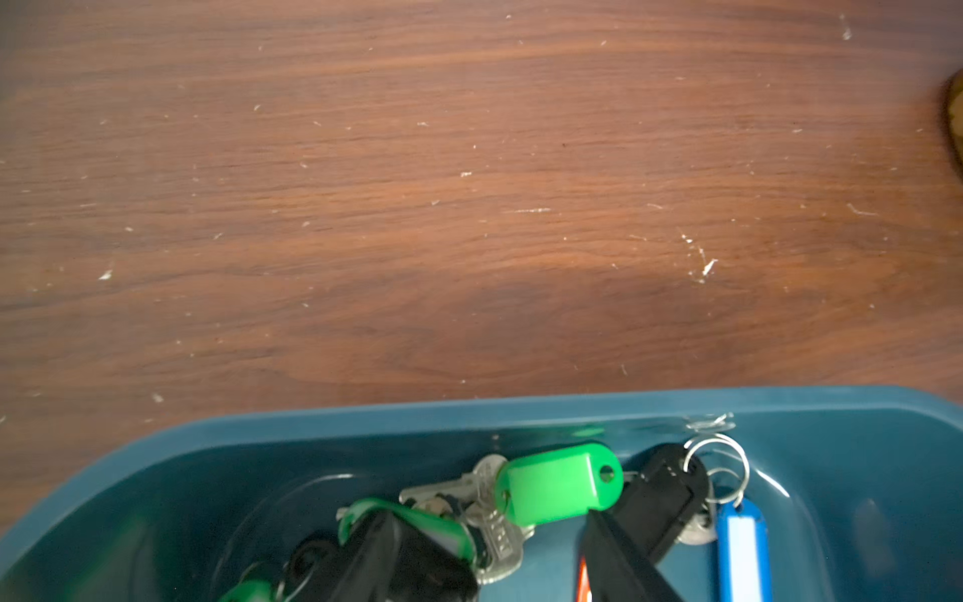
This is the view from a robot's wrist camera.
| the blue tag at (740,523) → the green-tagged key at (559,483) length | 7 cm |
